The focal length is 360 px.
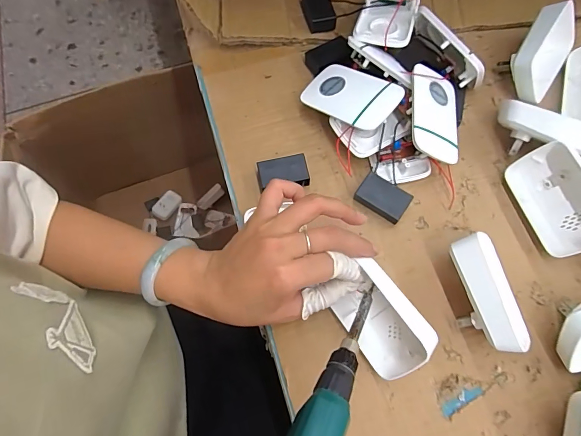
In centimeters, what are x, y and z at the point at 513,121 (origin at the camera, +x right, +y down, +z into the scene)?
(20.7, -8.9, 33.8)

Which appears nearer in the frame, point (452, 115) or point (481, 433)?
point (481, 433)

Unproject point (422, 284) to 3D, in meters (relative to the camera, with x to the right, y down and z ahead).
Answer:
(0.121, 0.061, 0.334)

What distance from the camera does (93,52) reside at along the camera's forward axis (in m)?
1.396

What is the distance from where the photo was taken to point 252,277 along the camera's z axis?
0.257 metres

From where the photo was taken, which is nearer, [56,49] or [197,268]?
[197,268]

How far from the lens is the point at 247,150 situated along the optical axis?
383 mm

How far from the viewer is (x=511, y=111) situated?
33.6 centimetres

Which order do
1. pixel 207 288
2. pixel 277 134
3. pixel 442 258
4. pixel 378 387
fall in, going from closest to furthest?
pixel 207 288, pixel 378 387, pixel 442 258, pixel 277 134

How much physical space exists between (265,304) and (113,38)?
59.92 inches

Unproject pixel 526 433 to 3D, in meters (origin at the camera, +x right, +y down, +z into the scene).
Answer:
(0.190, 0.173, 0.293)

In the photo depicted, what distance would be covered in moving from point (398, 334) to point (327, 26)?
13.34 inches

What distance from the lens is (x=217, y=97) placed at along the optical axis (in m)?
0.407

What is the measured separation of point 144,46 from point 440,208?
4.686 feet

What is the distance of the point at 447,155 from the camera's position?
1.123 feet

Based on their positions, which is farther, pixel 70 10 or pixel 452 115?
pixel 70 10

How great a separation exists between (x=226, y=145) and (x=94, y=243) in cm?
15.9

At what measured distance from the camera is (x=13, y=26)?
1.442m

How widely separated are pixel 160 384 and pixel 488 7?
0.543 metres

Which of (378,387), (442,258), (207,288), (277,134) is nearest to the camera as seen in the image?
(207,288)

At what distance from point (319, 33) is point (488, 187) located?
25.1 cm

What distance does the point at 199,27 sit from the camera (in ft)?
1.437

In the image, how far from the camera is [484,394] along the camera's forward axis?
0.998ft
